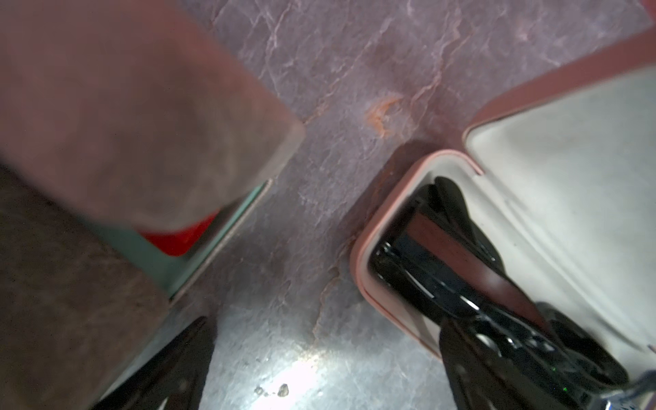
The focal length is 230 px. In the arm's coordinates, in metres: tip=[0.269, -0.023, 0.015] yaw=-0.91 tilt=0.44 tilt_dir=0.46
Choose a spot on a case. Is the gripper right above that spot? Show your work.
Case: at (554, 173)
Going straight down, the gripper lands at: (323, 318)
Gap right in the image: about 0.080 m
Gap up in the image: about 0.061 m
Image right, in the arm's axes = (cos(yaw), sin(yaw)) = (cos(-0.91), sin(-0.91)) = (0.614, -0.790)
Image up, in the arm's axes = (-sin(yaw), cos(yaw)) = (0.790, 0.614)
Move = gap right * image right + gap up * image up = 0.080 * (0.614, -0.790) + 0.061 * (0.790, 0.614) = (0.097, -0.026) m
New position = tip + move = (0.269, -0.023) + (0.097, -0.026) = (0.366, -0.049) m
Distance to move = sqrt(0.097^2 + (-0.026)^2) = 0.100 m
Lined up (within 0.02 m)? 0.100 >= 0.02, so no
